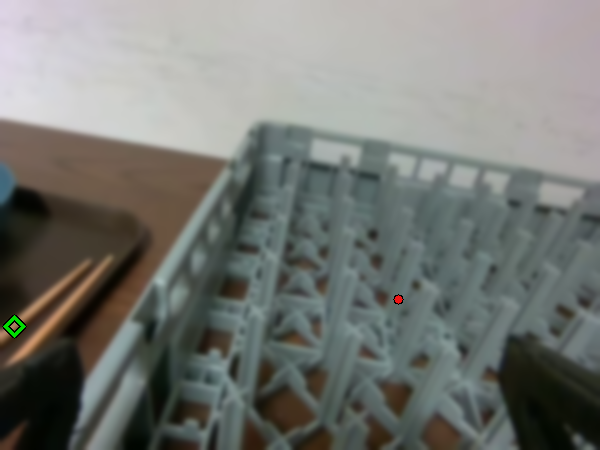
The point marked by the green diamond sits 28 centimeters from the gripper's fingertips.
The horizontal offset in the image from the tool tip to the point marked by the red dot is 9 centimeters to the right.
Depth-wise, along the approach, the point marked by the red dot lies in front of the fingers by 21 centimeters.
